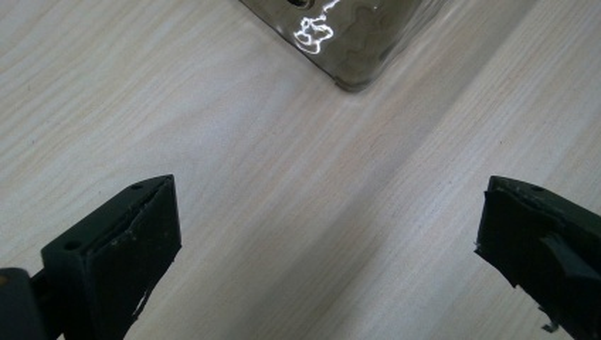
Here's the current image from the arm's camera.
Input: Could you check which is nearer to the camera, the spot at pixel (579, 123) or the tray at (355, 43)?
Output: It's the tray at (355, 43).
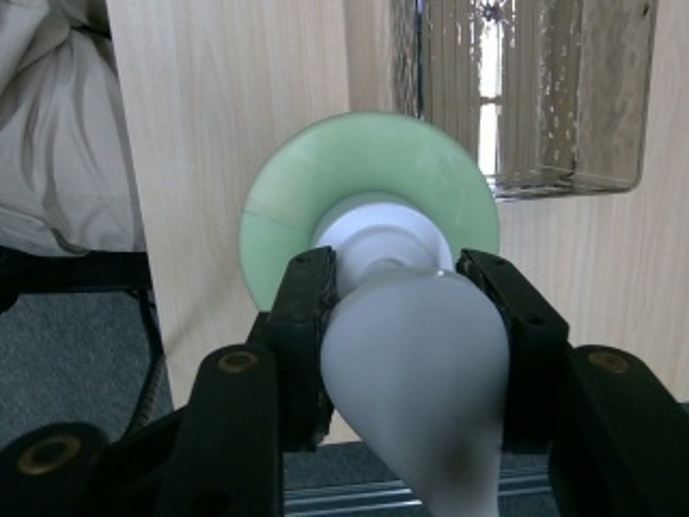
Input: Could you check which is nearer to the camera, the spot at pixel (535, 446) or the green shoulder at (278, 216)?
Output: It's the spot at pixel (535, 446).
